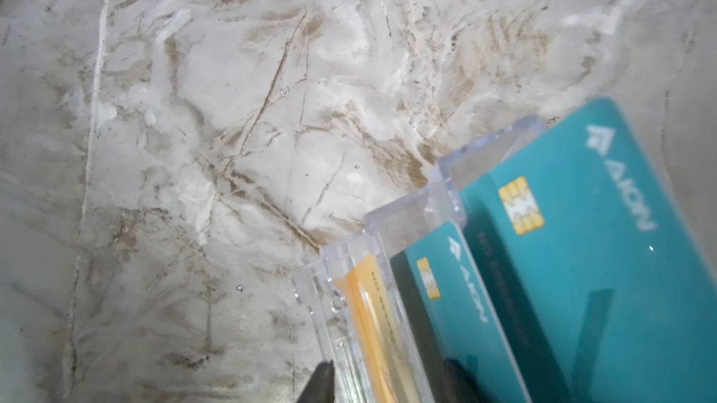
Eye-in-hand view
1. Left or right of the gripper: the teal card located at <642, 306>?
right
